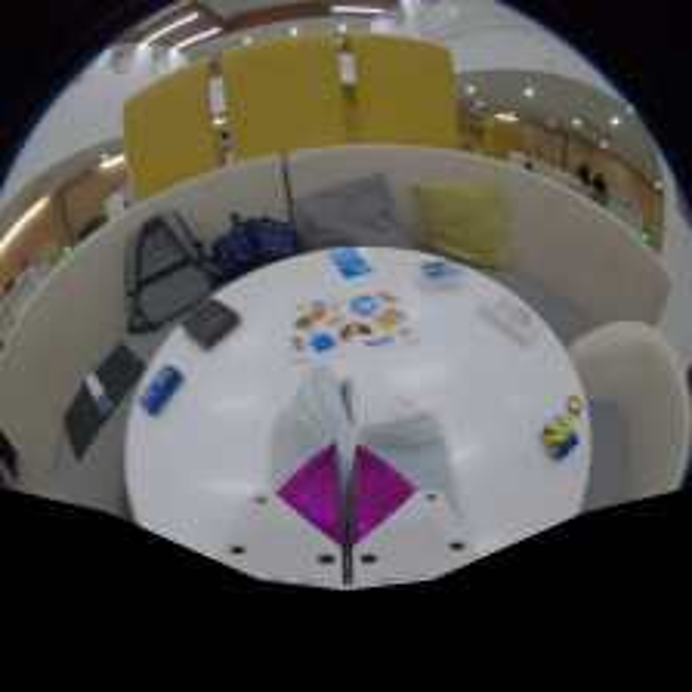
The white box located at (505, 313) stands two centimetres high.
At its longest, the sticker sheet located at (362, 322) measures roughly twenty-one centimetres.
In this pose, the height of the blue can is two centimetres.
